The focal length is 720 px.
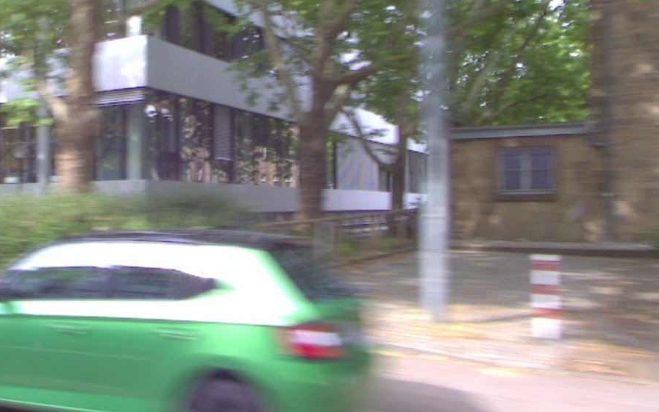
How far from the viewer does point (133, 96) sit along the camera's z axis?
963 inches

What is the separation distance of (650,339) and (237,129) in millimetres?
25219

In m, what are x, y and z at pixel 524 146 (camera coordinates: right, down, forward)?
(5.44, -1.65, 22.49)

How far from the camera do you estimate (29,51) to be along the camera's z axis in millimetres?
12301

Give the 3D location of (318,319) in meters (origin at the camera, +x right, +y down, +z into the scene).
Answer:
(-0.08, 0.63, 4.22)

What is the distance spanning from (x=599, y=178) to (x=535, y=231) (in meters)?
2.11

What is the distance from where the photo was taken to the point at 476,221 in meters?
23.0

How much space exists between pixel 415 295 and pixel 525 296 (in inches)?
66.2

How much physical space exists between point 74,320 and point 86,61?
6.59 meters

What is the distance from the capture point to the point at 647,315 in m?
10.7

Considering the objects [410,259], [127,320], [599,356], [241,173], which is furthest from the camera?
[241,173]

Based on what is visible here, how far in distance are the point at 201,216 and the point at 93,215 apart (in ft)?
4.99

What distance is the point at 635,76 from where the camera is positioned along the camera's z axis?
850 inches

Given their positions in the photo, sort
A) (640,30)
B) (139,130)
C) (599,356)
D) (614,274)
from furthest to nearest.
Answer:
(139,130) > (640,30) > (614,274) > (599,356)

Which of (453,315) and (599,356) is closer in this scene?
(599,356)

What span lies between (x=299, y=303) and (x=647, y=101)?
63.5ft

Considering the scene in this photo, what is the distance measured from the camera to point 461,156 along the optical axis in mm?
23083

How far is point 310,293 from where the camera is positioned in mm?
4477

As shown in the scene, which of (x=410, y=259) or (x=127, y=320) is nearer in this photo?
(x=127, y=320)

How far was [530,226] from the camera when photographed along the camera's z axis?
884 inches

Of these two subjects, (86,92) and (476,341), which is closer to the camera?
(476,341)

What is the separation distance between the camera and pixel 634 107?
21560 millimetres

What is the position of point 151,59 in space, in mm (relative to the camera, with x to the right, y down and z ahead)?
(-6155, -4893, 24355)
